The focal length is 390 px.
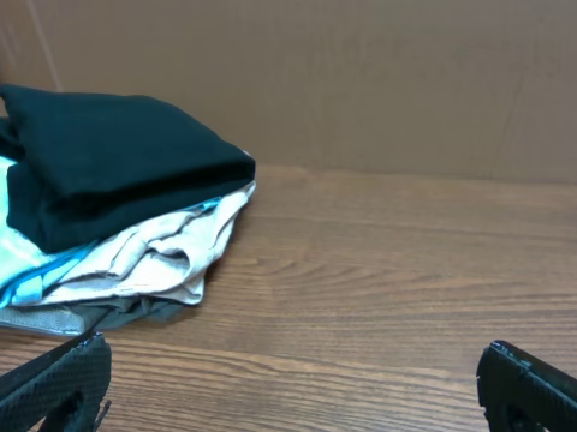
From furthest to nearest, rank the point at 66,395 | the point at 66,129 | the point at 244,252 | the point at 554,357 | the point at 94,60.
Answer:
1. the point at 94,60
2. the point at 244,252
3. the point at 66,129
4. the point at 554,357
5. the point at 66,395

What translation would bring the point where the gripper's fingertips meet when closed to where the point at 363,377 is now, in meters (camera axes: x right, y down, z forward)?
(0.054, 0.085, 0.191)

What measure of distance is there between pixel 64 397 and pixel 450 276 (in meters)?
0.374

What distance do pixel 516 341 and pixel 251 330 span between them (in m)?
0.219

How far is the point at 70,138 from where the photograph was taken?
335 millimetres

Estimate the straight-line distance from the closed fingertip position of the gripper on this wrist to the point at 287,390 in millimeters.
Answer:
203

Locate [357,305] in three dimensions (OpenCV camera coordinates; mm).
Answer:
(63, 81, 352)

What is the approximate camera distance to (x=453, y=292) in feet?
1.210

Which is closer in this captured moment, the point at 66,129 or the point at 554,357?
the point at 554,357

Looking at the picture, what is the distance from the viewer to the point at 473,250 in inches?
16.90

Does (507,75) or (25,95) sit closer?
(25,95)

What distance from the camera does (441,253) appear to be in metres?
0.422

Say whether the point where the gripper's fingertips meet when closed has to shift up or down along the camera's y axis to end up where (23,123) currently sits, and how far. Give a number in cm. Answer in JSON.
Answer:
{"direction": "up", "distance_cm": 11.4}

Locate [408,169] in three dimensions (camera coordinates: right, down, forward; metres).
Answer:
(0.187, -0.072, 0.605)

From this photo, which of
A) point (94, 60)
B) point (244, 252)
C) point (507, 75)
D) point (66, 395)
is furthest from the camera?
point (94, 60)

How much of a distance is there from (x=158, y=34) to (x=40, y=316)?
0.407m

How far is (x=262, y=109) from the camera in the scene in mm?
584

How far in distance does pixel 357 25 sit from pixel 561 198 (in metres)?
0.375

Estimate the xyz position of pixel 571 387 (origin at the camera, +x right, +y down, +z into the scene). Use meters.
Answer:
(0.050, 0.030, 0.067)

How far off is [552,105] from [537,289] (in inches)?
11.79

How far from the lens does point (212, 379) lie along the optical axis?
0.284 meters

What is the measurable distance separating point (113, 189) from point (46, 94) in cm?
15.3

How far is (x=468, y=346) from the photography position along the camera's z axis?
0.311m

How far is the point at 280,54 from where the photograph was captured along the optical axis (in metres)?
0.538

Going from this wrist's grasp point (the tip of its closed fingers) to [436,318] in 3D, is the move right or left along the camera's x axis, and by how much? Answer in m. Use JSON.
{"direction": "right", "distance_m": 0.129}

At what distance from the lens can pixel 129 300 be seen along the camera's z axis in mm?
314

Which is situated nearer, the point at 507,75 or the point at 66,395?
the point at 66,395
